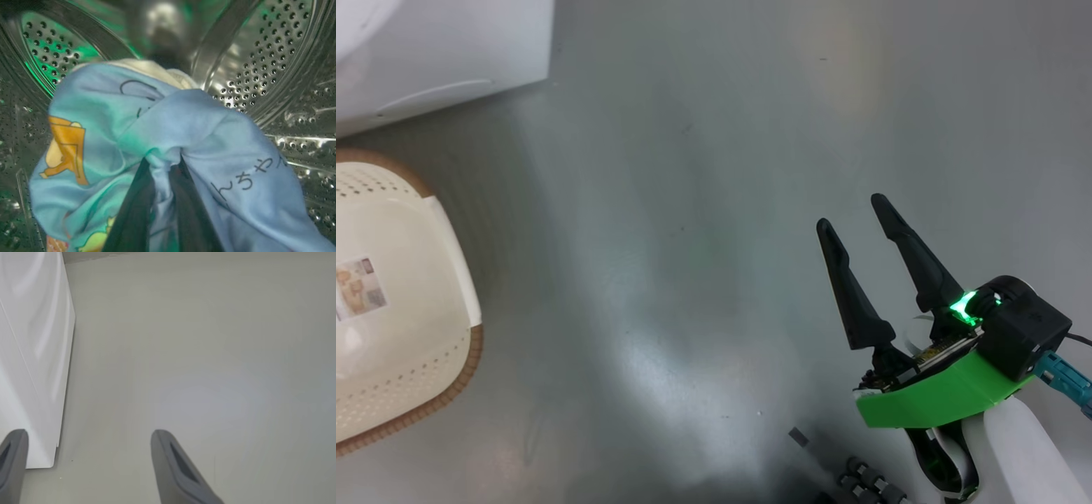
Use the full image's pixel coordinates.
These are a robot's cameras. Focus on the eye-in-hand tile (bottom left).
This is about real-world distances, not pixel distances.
distance from the spot at (219,410) to the spot at (96,487) ... 22.0 cm
the spot at (292,310) observed depth ... 69.0 cm
estimated depth of the spot at (228,417) ... 50.3 cm
which farther the spot at (169,257) vs the spot at (53,272) ... the spot at (169,257)
Euclidean distance the spot at (54,427) to the spot at (292,310) ... 51.7 cm
the spot at (54,427) distance to camera ... 41.5 cm
the spot at (219,410) camera depth ... 51.1 cm
lens-to-spot at (96,487) distance ... 40.9 cm
